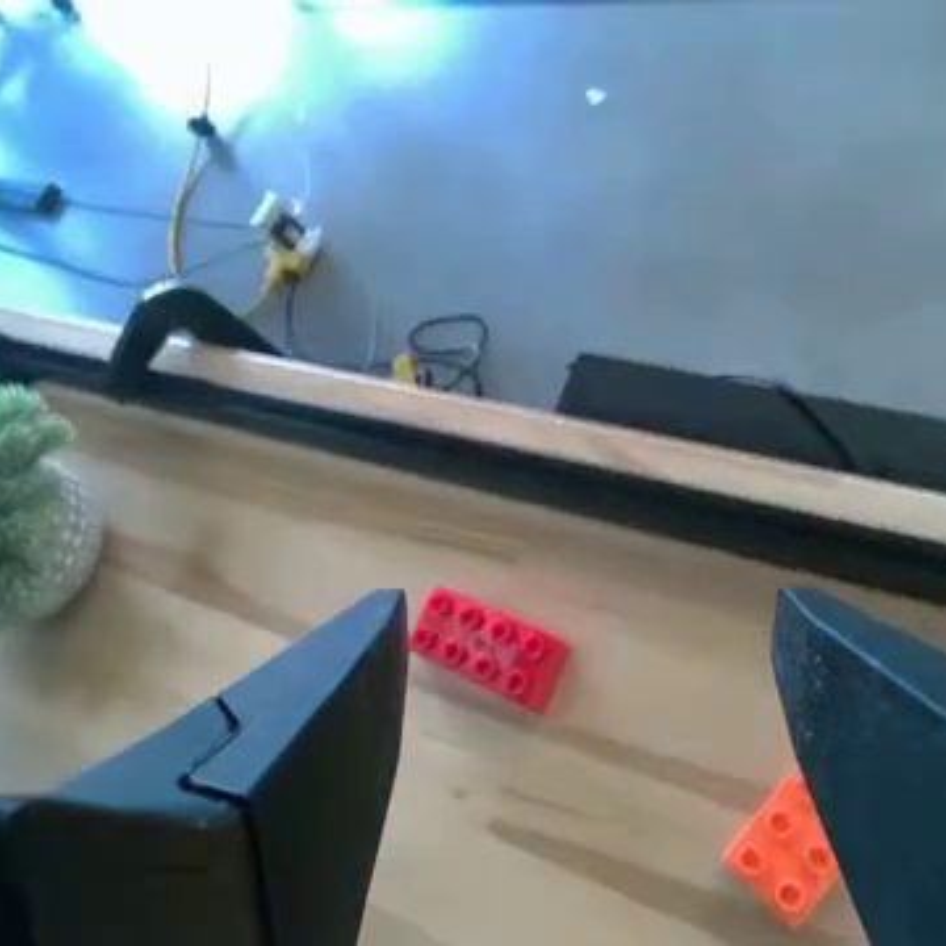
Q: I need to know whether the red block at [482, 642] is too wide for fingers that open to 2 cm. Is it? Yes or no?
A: Yes
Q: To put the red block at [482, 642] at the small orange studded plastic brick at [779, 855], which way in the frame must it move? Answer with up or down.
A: Down
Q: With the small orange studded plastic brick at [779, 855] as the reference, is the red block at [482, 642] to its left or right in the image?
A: Left
